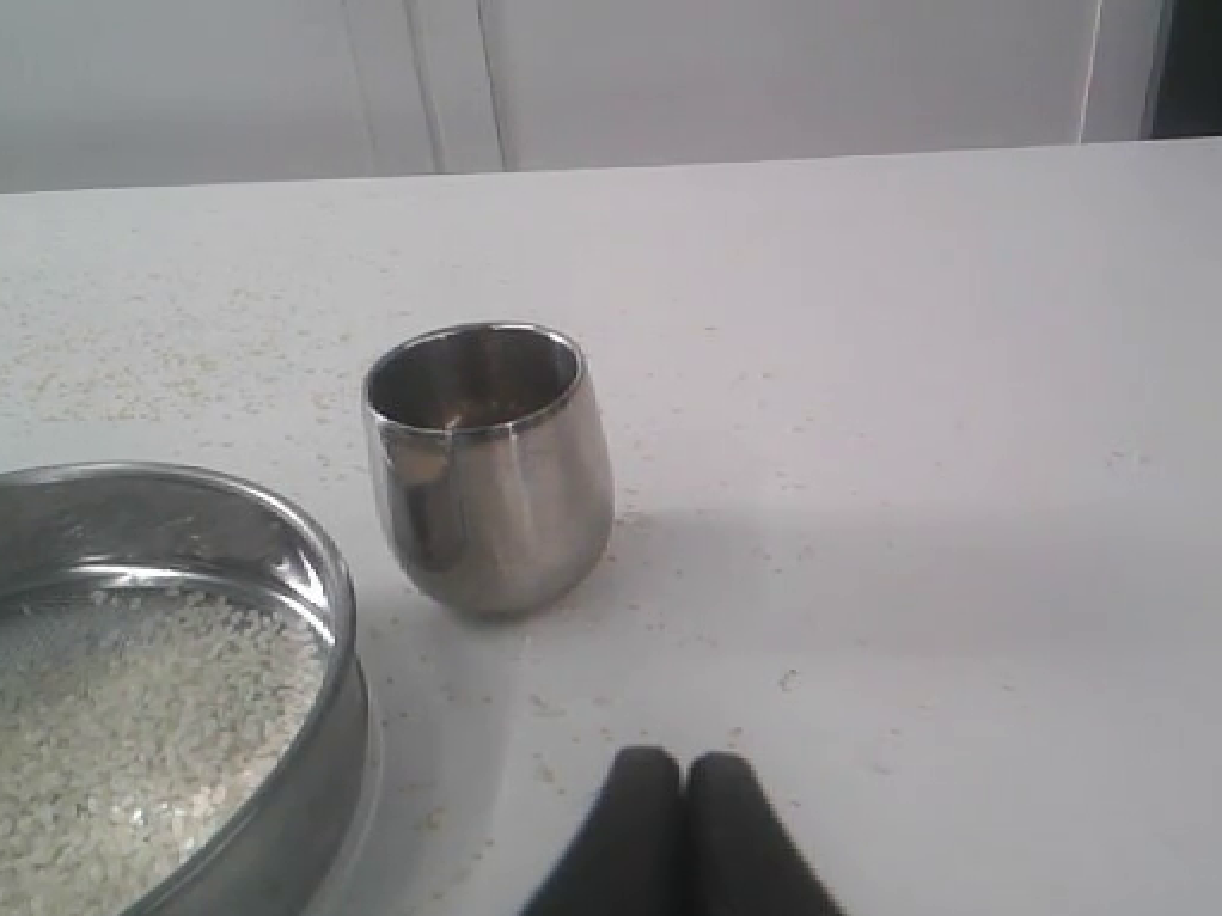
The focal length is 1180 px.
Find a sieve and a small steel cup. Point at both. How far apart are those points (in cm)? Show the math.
Sieve: at (156, 608), depth ≈ 39.1 cm
Small steel cup: at (491, 472), depth ≈ 35.2 cm
Gap across the image ≈ 12.4 cm
Depth gap = 39.1 − 35.2 = 3.9 cm
Distance = √(gap across the image² + depth gap²) = √(12.4² + 3.9²) = 13.0 cm
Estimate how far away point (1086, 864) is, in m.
0.301
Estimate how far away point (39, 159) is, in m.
1.025
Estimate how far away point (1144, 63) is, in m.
0.973
